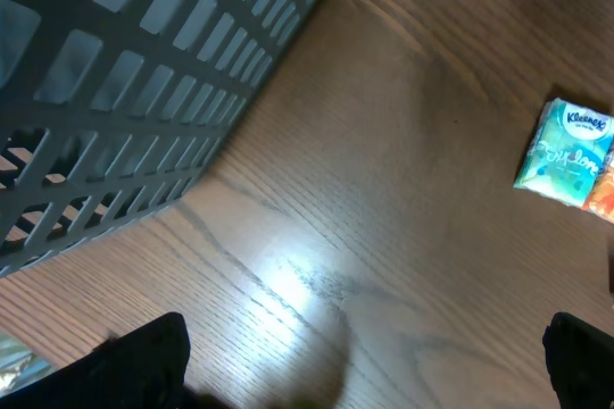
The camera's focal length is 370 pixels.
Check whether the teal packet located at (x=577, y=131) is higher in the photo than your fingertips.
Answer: yes
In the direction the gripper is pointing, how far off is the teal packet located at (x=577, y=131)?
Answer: 8.2 in
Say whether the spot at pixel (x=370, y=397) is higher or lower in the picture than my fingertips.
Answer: lower
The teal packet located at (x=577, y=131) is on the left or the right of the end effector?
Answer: right
